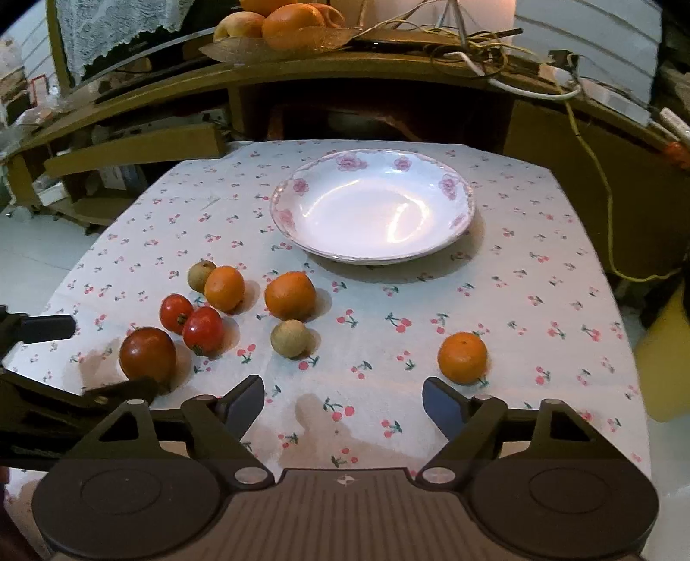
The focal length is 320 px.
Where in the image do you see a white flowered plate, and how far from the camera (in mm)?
[373, 207], 300 mm

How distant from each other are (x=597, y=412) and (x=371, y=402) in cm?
15.8

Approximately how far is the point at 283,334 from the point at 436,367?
0.328 ft

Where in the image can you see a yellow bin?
[663,371]

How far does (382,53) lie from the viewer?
0.373 m

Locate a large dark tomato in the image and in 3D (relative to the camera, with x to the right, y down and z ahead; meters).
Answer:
[148,354], at (-0.128, 0.032, 0.176)

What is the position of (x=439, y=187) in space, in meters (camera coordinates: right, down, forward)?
(0.092, -0.118, 0.296)

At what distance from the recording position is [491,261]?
254mm

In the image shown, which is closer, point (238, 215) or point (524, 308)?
point (524, 308)

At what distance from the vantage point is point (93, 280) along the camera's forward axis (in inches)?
10.52

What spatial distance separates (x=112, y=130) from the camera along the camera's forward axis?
18.17 inches

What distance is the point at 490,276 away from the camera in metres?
0.243

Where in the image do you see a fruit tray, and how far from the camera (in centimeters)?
(280, 43), 30.3 centimeters

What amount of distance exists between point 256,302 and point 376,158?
20.8cm

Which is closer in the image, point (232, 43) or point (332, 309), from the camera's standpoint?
point (332, 309)

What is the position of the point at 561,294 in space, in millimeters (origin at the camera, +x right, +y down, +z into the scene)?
(180, -9, 225)

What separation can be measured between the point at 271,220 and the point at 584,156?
0.434 metres

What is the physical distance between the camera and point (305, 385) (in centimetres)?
19.6

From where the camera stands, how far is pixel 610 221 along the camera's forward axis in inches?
14.19

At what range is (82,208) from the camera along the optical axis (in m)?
0.663

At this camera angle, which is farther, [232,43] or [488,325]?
[232,43]
